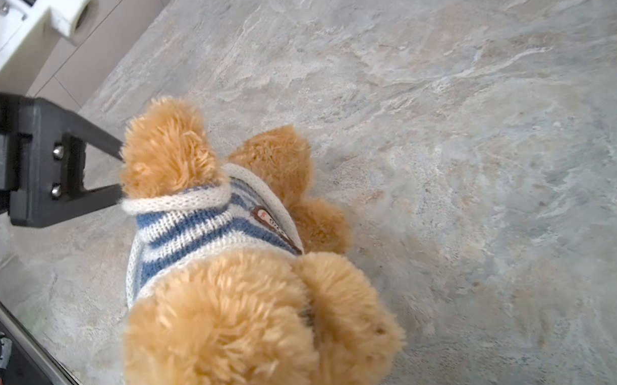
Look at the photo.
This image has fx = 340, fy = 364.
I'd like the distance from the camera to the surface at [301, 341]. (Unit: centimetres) approx. 8.8 cm
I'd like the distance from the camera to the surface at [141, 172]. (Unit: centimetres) approx. 12.3 cm
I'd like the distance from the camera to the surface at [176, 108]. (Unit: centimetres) approx. 13.1 cm
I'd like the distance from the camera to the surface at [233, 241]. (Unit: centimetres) approx. 11.3 cm
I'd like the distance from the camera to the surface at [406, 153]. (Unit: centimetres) approx. 41.2 cm
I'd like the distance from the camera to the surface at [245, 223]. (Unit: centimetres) approx. 12.5 cm
